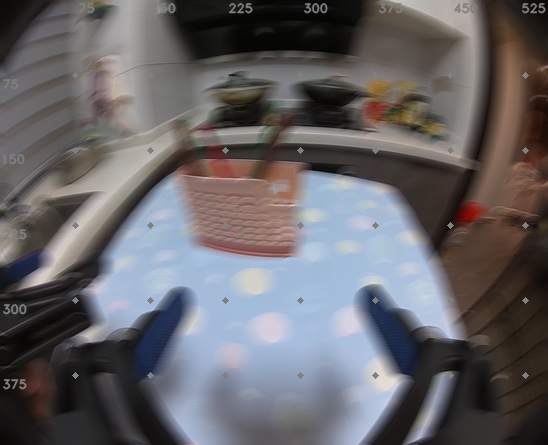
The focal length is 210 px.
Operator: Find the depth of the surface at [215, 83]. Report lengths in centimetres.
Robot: 108.3 cm
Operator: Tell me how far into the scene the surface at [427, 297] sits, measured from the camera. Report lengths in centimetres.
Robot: 27.7 cm
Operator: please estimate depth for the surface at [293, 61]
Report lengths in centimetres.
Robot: 97.7 cm
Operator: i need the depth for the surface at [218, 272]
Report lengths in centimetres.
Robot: 33.4 cm
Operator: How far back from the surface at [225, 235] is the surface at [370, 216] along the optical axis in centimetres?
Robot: 9.8 cm
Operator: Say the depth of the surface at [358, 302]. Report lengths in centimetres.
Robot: 28.5 cm
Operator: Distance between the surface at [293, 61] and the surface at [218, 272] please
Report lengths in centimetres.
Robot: 122.2 cm
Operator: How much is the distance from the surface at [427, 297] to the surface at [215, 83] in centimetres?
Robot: 142.1 cm
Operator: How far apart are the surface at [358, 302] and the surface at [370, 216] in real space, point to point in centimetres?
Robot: 22.9 cm
